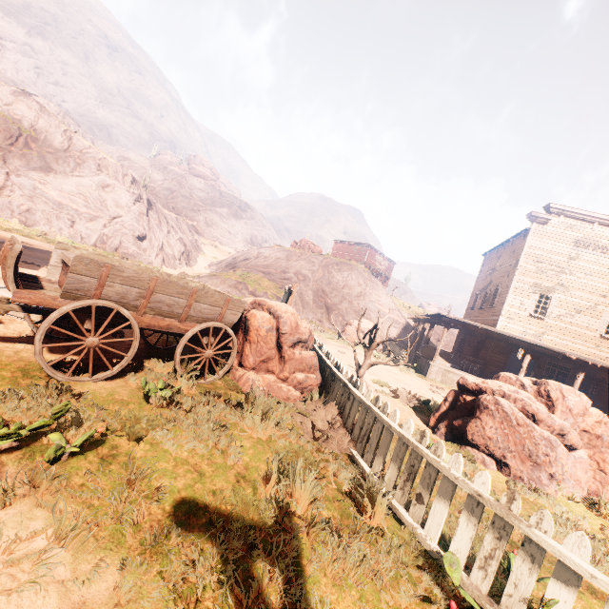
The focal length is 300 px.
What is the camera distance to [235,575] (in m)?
2.01

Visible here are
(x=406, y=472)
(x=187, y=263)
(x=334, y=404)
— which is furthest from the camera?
(x=187, y=263)

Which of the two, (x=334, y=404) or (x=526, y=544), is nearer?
(x=526, y=544)

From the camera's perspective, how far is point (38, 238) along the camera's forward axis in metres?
21.5

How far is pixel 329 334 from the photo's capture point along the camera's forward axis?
76.1 ft

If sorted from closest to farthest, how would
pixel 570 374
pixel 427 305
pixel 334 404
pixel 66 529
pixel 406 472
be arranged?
pixel 66 529, pixel 406 472, pixel 334 404, pixel 570 374, pixel 427 305

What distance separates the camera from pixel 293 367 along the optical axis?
19.9ft

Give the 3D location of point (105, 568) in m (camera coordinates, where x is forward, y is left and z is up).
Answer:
(1.92, 1.26, -1.66)

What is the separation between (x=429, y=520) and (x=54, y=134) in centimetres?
4317

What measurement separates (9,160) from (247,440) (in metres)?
34.8

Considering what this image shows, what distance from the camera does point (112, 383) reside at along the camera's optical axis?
436 centimetres

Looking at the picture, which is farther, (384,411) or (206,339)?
(206,339)

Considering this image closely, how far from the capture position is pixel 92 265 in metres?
3.93

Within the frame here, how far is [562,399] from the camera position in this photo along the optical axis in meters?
6.66

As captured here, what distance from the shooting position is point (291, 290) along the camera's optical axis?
9062 mm

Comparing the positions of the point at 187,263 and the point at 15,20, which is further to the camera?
the point at 15,20

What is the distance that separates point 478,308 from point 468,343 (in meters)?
2.90

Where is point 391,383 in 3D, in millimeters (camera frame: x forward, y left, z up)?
(12133, -3469, -3128)

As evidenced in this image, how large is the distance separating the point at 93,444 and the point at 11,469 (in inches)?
24.5

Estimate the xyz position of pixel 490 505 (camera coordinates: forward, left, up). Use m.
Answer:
(2.64, -1.61, -1.75)

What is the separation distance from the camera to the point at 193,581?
6.61ft

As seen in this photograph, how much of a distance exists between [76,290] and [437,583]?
5.05m

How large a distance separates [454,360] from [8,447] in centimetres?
2838
